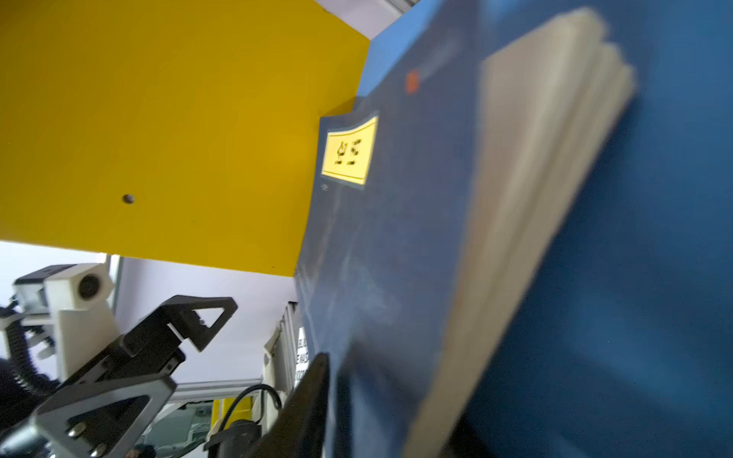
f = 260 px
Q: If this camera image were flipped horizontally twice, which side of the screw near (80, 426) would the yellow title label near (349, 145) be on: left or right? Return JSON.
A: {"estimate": "right"}
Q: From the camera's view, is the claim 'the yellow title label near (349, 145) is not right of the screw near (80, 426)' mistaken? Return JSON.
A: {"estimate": "yes"}
